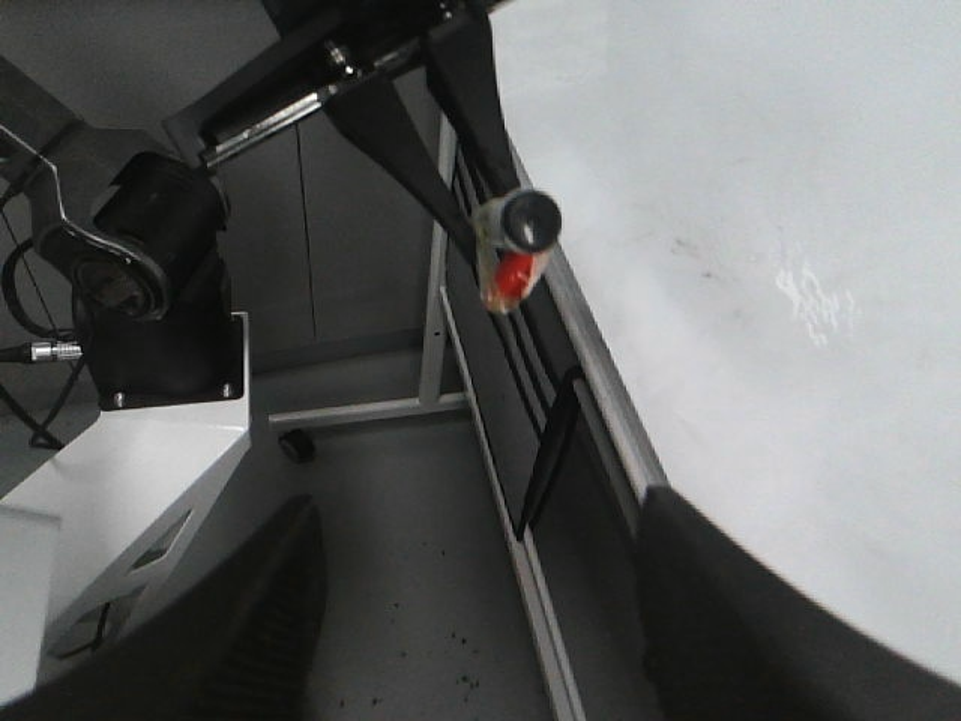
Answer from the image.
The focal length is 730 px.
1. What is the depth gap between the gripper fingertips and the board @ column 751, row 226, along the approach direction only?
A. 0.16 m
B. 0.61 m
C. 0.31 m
C. 0.31 m
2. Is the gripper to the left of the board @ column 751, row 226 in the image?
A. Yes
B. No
A. Yes
